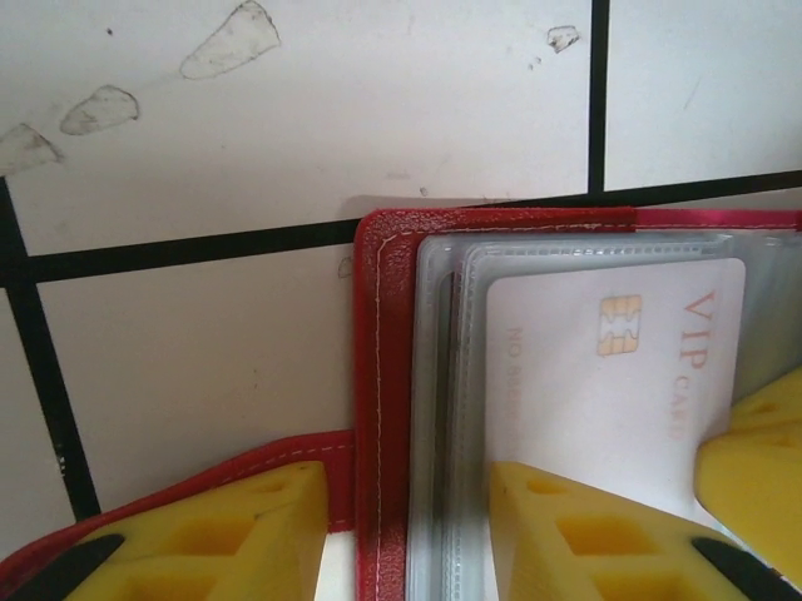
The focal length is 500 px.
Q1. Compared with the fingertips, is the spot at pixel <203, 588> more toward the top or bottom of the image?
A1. bottom

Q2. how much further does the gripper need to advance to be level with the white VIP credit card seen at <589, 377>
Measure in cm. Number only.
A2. 1.0

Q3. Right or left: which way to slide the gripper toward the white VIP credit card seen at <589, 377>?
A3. right

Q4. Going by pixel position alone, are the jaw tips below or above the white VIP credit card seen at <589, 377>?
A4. below

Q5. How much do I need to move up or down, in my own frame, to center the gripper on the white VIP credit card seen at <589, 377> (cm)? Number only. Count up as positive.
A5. +1.7

